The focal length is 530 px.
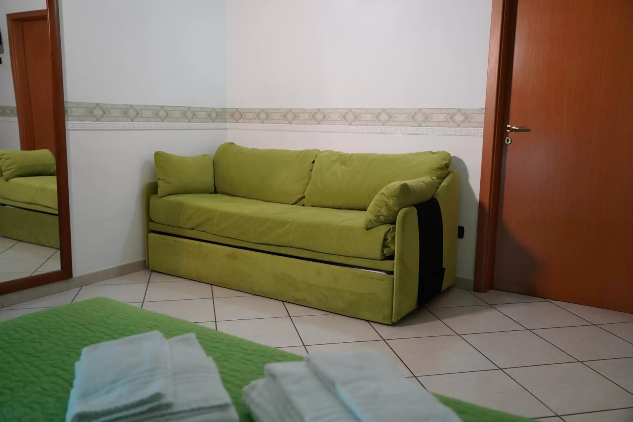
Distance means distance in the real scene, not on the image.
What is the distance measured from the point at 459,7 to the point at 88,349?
2.98 meters

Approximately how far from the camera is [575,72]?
121 inches

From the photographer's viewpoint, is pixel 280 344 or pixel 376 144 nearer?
pixel 280 344

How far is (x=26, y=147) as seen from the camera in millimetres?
3090

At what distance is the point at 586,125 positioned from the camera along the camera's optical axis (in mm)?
3062

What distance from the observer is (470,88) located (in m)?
3.32

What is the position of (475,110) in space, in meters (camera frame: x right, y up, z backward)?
(0.99, 0.63, -3.31)

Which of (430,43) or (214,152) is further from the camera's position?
(214,152)

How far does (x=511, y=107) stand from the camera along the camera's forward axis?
3293mm

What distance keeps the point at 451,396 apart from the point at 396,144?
194cm

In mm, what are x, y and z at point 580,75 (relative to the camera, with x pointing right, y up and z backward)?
(1511, 778, -3051)

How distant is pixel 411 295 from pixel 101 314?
173cm

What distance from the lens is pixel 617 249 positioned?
3.05 m

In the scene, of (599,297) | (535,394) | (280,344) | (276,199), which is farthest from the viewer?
(276,199)

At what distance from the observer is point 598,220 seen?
10.1 ft

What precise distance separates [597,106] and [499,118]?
53 cm

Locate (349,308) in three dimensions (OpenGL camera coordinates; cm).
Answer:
(18, -53, -290)

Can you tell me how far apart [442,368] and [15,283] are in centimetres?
239

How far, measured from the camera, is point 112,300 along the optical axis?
172 cm

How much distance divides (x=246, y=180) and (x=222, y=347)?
263cm

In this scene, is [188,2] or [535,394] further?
[188,2]

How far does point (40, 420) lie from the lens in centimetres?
97

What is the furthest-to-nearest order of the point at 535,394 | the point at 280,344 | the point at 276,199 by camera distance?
the point at 276,199 → the point at 280,344 → the point at 535,394
